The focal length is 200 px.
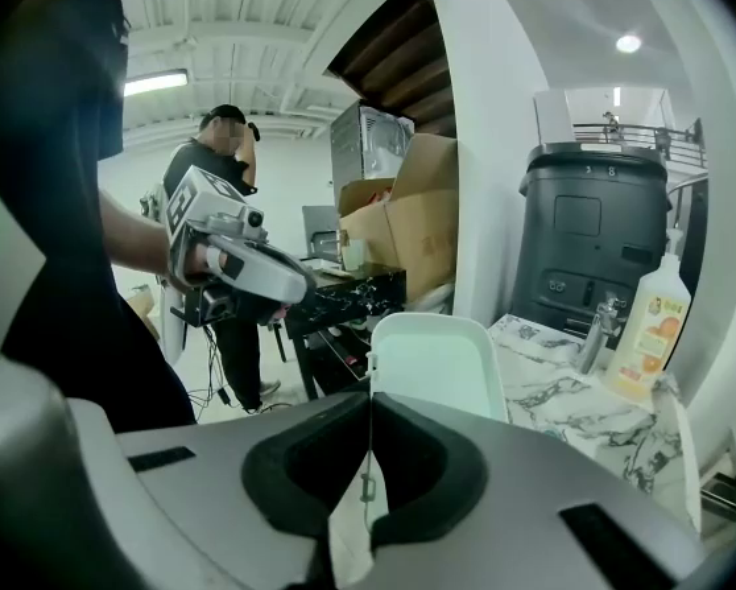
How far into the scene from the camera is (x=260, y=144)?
2.209m

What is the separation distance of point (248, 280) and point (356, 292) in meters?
0.549

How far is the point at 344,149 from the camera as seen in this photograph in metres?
1.362

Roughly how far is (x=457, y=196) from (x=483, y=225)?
1.083ft

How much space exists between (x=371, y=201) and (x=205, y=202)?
987 millimetres

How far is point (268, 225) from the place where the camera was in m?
2.545

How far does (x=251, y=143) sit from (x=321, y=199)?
7.597ft

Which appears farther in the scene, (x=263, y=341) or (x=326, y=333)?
(x=263, y=341)

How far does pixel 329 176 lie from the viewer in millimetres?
2759

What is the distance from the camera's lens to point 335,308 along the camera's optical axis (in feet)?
2.196

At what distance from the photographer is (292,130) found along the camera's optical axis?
7.380ft

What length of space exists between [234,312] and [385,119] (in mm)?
1716

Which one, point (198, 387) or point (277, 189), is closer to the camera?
point (198, 387)

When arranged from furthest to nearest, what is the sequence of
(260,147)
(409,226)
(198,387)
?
(260,147), (198,387), (409,226)

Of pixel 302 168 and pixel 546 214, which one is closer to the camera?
pixel 546 214

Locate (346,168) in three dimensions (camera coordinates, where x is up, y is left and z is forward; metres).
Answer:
(0.995, 0.177, 1.416)

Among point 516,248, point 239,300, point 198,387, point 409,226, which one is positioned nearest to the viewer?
point 239,300

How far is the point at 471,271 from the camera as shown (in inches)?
30.22

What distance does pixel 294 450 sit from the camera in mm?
53

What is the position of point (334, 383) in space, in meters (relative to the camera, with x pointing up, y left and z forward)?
(-0.408, 0.157, 0.875)

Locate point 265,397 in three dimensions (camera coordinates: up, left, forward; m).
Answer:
(-0.711, 0.711, 1.220)

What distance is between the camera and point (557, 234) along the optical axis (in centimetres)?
50.1

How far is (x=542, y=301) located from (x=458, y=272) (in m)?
0.361
